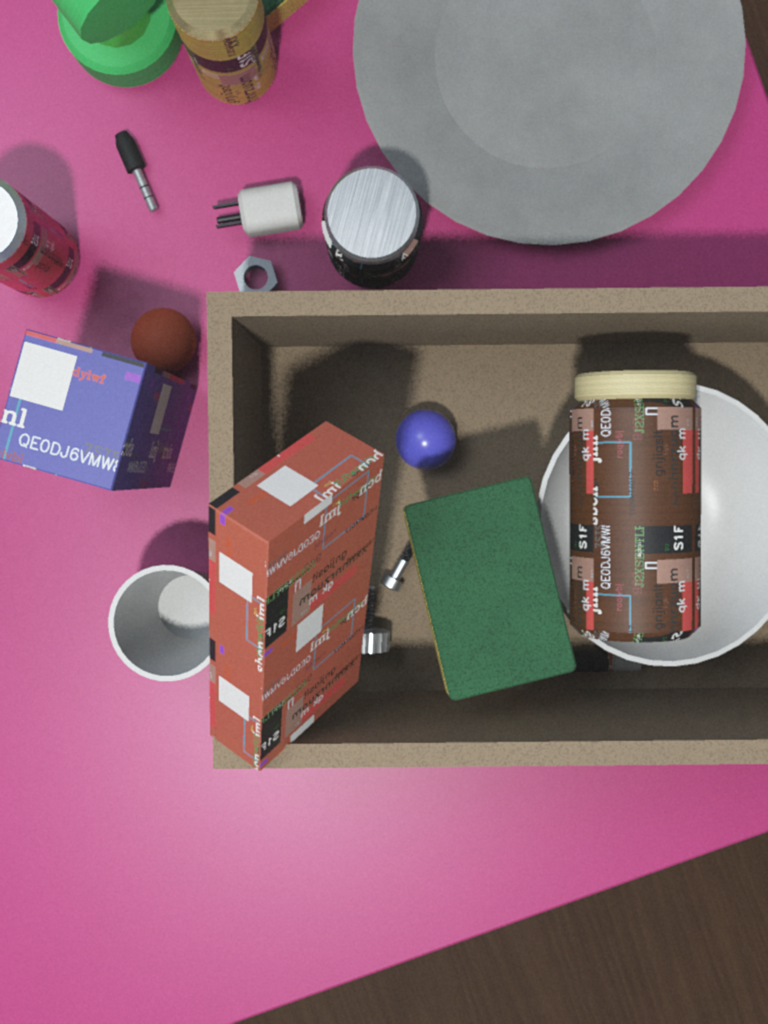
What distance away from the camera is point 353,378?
85.5cm

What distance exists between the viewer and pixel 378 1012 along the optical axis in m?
1.702

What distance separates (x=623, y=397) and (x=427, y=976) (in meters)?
1.224

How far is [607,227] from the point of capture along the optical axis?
83.4 cm

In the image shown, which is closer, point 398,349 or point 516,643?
point 516,643

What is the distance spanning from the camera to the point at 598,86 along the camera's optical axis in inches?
33.41

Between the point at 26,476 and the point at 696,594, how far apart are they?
0.450m

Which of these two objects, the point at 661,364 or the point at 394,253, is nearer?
the point at 394,253

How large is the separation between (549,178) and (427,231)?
88mm

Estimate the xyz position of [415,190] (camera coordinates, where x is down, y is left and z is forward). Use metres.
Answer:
(-0.211, -0.021, 0.832)

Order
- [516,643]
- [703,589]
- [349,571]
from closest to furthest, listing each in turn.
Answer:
[349,571] < [516,643] < [703,589]

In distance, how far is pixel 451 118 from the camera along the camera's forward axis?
0.849 meters

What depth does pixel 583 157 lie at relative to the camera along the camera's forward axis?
0.850 meters

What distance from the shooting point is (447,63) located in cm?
84.8

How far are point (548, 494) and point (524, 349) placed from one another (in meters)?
0.131

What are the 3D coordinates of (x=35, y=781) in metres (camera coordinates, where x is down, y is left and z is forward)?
(0.184, 0.238, 0.866)

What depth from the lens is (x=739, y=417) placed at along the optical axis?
0.778 m

